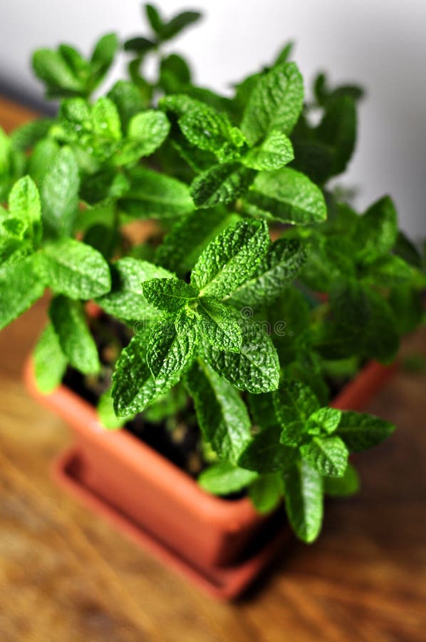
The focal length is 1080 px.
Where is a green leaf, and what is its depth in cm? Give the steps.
Pixel: (219, 411)
Endpoints: (196, 361), (236, 462)
Apparent span = √((236 − 196)² + (462 − 361)²) = 109 px
Real span ≈ 5.1 cm
Distance = focal length × real span ÷ apparent span = 1080 × 5.1 ÷ 109 = 50.5 cm
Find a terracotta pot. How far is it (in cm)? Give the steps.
Pixel: (172, 493)
Endpoints: (55, 464), (286, 530)
Apparent span = √((286 − 55)² + (530 − 464)²) = 240 px
Real span ≈ 14.2 cm
Distance = focal length × real span ÷ apparent span = 1080 × 14.2 ÷ 240 = 63.9 cm
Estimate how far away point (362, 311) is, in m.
0.526
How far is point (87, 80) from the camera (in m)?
0.564
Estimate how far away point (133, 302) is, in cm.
48.6
